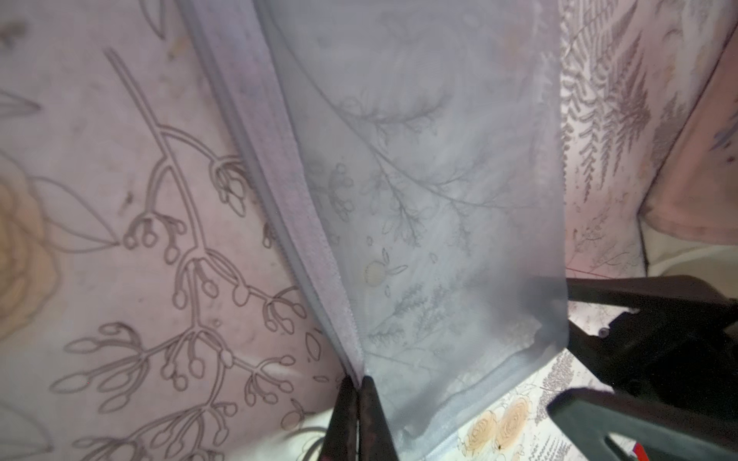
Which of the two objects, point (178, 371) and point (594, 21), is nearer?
point (178, 371)

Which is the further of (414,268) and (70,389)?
(414,268)

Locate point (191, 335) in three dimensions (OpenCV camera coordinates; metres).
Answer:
(-0.043, 0.023, 0.066)

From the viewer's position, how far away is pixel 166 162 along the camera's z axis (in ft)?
0.184

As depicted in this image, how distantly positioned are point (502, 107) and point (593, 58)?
71mm

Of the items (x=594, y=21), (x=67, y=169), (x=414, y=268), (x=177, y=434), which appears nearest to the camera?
(x=67, y=169)

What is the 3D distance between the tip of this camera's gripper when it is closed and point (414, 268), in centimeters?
4.5

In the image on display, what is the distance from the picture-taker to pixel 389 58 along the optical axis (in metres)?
0.075

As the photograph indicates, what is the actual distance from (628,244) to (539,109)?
18.1 cm

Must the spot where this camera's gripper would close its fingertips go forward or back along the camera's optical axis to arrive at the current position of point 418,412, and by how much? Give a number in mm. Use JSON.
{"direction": "forward", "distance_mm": 23}

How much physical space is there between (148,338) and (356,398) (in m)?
0.059

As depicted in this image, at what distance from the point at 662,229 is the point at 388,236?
259 mm

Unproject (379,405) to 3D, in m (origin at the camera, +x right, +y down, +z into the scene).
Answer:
(0.006, 0.047, 0.077)

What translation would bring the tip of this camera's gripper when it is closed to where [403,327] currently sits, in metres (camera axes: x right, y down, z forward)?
(0.017, -0.018, 0.007)

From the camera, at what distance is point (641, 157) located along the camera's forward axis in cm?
18.3

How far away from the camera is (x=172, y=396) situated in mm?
67

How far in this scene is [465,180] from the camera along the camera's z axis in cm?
10.1

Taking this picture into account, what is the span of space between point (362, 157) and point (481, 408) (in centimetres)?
14.8

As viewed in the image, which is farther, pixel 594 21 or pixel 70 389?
pixel 594 21

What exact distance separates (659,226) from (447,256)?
8.93 inches

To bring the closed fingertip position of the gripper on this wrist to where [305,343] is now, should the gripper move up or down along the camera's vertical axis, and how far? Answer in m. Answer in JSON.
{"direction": "up", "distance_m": 0.019}

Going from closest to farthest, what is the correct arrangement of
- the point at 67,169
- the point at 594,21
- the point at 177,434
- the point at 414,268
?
the point at 67,169 → the point at 177,434 → the point at 414,268 → the point at 594,21

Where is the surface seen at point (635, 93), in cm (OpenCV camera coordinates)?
(16.6, -8.3, 15.6)

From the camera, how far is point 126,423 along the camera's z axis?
0.206 feet

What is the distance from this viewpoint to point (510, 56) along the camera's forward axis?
0.098m

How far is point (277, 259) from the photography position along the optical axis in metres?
0.072

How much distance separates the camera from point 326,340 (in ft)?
0.282
